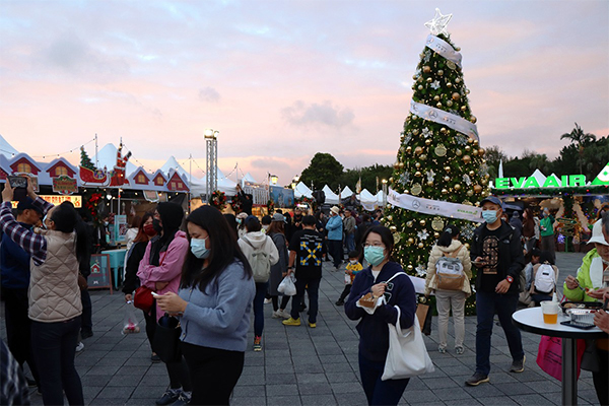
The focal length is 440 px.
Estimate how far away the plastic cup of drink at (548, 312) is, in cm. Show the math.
Endpoints: (550, 300), (550, 324)
Physical size ~ 15.9 cm
Apparent size = 324 - 300 = 24 px
Depth = focal length * physical size / apparent size = 440 * 15.9 / 24 = 291.5 cm
